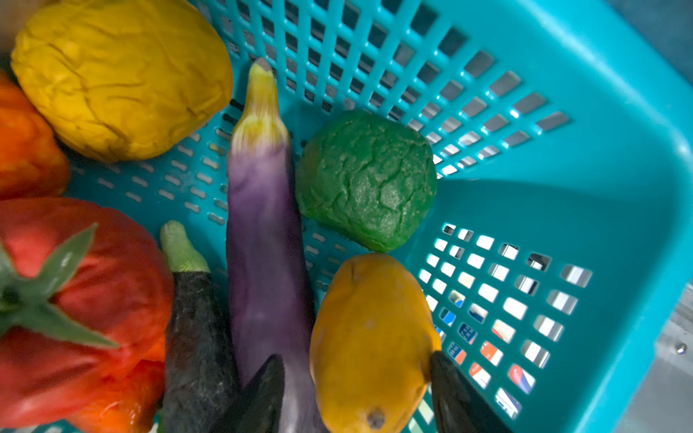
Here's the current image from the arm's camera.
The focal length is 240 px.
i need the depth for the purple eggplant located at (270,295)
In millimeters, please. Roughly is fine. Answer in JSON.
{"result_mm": 108}
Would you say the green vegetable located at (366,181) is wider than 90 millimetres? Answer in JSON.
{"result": false}
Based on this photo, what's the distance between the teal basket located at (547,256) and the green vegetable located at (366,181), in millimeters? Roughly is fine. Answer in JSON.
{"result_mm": 81}
